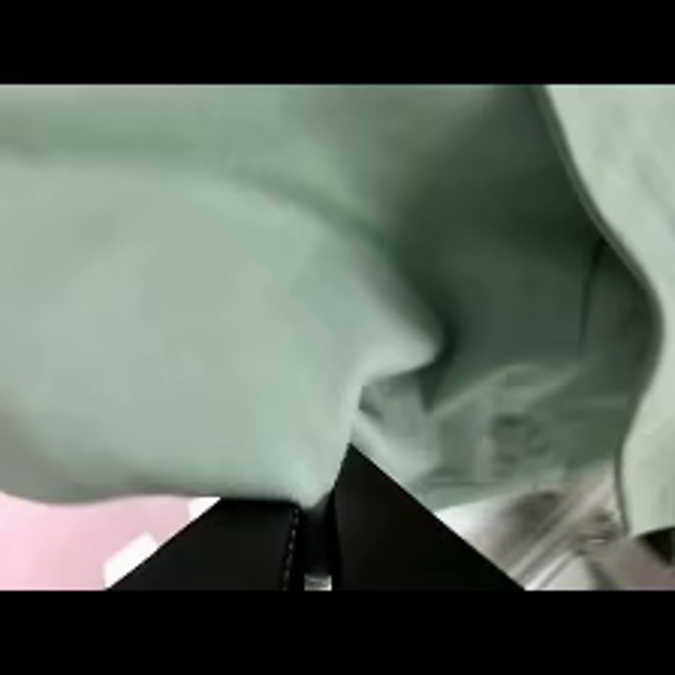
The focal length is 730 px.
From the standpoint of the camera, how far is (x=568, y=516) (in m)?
0.434

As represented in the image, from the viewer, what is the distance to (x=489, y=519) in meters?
0.391

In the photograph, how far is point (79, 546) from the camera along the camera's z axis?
0.239 m

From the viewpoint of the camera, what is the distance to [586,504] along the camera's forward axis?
1.442 ft

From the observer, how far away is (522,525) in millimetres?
411

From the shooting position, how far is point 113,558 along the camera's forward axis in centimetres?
24.7

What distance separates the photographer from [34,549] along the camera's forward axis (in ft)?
0.758

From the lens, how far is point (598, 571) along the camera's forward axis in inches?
17.80
